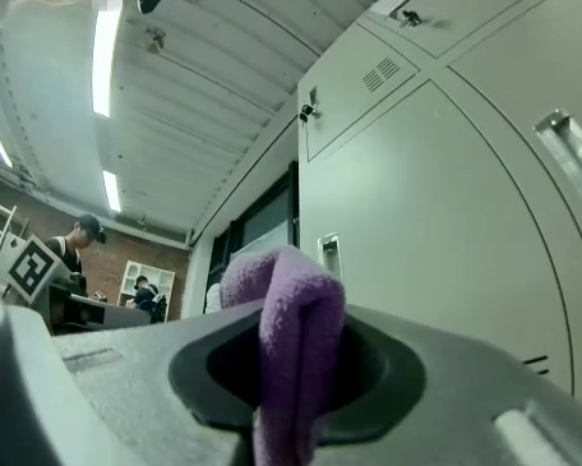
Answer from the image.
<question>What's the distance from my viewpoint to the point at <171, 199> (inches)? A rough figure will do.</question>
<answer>126 inches</answer>
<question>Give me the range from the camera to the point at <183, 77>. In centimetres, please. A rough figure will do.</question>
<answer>132 centimetres</answer>
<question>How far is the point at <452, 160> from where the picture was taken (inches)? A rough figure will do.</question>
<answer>6 inches</answer>
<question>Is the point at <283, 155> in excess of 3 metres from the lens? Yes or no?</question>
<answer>no</answer>
